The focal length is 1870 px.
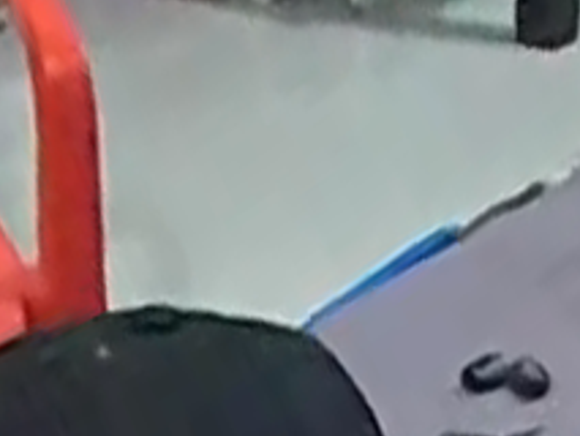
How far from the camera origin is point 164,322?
1.889 ft

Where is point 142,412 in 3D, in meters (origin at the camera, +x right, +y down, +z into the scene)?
(-0.044, 0.059, 0.575)

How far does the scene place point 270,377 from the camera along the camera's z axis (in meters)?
0.58

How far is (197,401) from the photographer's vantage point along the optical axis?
576 mm

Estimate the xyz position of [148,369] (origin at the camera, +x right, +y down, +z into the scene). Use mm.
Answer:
(-43, 46, 572)

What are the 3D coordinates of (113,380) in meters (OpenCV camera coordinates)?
(-0.053, 0.049, 0.568)

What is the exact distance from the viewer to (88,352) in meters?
0.56

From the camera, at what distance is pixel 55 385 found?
0.56 metres

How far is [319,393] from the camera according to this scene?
588mm

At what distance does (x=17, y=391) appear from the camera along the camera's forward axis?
1.886ft

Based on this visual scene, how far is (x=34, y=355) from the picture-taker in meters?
0.57

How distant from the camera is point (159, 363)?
0.57 meters
